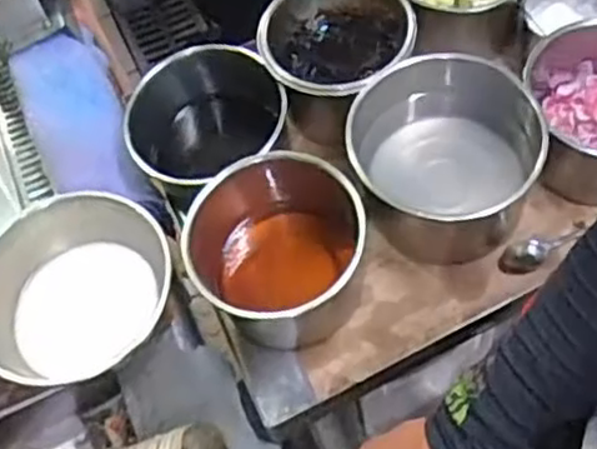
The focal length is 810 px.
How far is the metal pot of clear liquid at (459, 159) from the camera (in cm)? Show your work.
Opposite edges: (446, 53), (446, 265)
True size ~ 20.3 cm
Apparent size = 265 - 53 = 212 px
Depth = focal length * true size / apparent size = 810 * 20.3 / 212 = 77.6 cm
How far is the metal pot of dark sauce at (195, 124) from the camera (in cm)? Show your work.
Opposite edges: (125, 116), (286, 116)
True size ~ 16.6 cm
Apparent size = 286 - 125 = 161 px
Depth = focal length * true size / apparent size = 810 * 16.6 / 161 = 83.5 cm
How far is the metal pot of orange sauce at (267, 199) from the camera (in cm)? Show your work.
Opposite edges: (275, 151), (277, 350)
True size ~ 18.2 cm
Apparent size = sqrt((277 - 275)**2 + (350 - 151)**2) = 199 px
Depth = focal length * true size / apparent size = 810 * 18.2 / 199 = 74.1 cm
